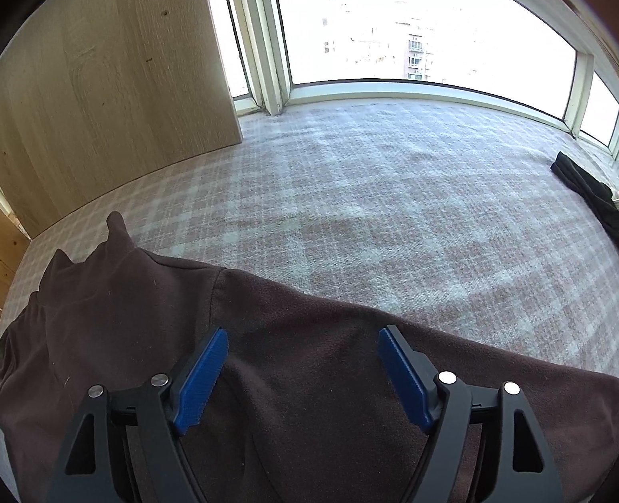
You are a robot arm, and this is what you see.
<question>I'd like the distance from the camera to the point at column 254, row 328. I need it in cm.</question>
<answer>around 12.9 centimetres</answer>
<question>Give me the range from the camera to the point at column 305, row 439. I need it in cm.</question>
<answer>around 9.1 centimetres</answer>
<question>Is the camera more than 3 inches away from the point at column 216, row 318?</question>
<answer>yes</answer>
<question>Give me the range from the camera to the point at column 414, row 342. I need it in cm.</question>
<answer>around 11.8 centimetres</answer>
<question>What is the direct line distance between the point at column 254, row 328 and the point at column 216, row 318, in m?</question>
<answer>around 0.024 metres</answer>
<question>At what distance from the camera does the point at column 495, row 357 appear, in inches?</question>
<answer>around 4.0 inches</answer>
